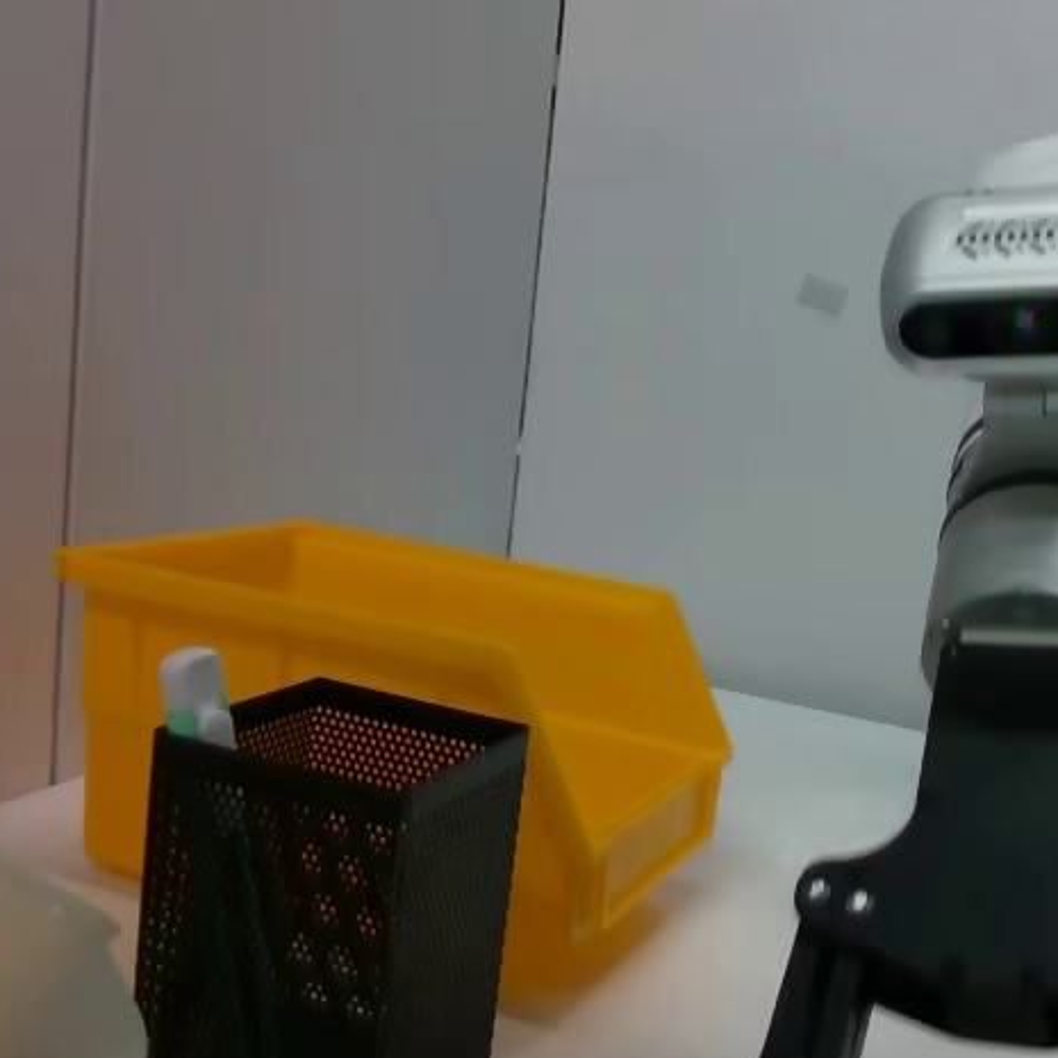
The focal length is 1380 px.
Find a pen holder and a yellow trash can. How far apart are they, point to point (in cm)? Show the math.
Pen holder: pixel (319, 911), depth ≈ 33.6 cm
Yellow trash can: pixel (451, 660), depth ≈ 44.2 cm
Difference in the image plane ≈ 5.4 cm
Depth difference = 44.2 − 33.6 = 10.6 cm
Straight-line distance = √(difference in the image plane² + depth difference²) = √(5.4² + 10.6²) = 11.9 cm
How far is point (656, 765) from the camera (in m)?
0.552
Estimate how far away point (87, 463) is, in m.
0.590
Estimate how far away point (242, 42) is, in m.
0.638
